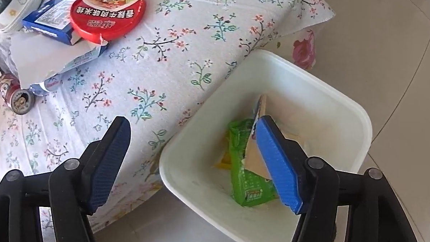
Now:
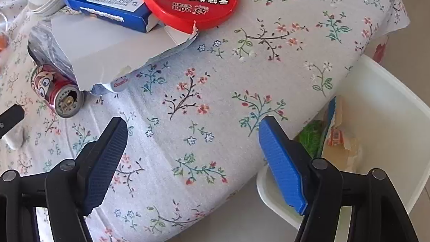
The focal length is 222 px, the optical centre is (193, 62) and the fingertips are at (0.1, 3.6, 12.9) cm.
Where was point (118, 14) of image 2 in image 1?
[53, 31]
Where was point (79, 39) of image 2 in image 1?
[26, 52]
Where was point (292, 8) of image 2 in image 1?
[186, 15]
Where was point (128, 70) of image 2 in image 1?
[53, 73]
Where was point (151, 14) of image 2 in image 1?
[74, 30]
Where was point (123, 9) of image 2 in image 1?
[56, 27]
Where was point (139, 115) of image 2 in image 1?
[67, 110]
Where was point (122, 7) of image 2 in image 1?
[56, 26]
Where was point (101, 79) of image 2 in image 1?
[36, 80]
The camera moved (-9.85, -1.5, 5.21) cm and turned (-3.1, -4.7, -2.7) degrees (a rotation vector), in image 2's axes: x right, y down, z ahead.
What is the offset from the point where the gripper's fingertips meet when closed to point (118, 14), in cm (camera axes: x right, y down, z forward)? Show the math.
Match in image 1: (53, 31)
Lens distortion: too large to triangulate
Depth by eye: about 25.0 cm
Right of the camera: about -9.0 cm
Down from the camera: about -5.7 cm
Offset = (right, down, depth) - fingertips = (-9.0, -5.7, 25.0) - (0.1, 3.6, 12.9) = (-9.1, -9.3, 12.1) cm
Between the fingers? no
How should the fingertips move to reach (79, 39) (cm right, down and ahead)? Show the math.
Match in image 1: (26, 52)
Lens distortion: too large to triangulate
Depth by eye: about 24.1 cm
Right of the camera: about -13.7 cm
Down from the camera: about -2.8 cm
Offset = (right, down, depth) - fingertips = (-13.7, -2.8, 24.1) - (0.1, 3.6, 12.9) = (-13.8, -6.4, 11.2) cm
Between the fingers? no
